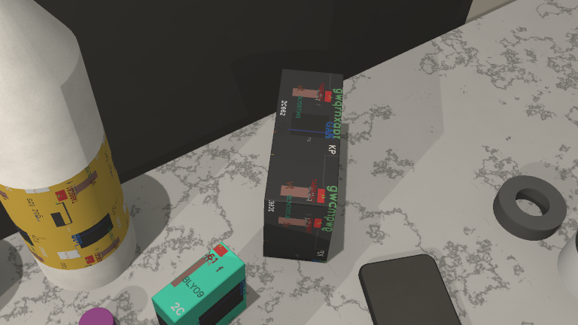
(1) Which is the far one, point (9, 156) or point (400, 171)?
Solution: point (400, 171)
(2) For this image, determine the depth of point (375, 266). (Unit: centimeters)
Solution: 54.9
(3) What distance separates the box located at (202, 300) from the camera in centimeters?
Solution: 44.5
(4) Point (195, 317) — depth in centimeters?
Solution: 45.5
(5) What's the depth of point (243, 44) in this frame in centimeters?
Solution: 94.9
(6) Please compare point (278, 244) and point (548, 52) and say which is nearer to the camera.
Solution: point (278, 244)
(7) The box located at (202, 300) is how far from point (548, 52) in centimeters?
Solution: 53.9
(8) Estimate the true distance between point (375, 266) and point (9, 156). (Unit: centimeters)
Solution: 32.1
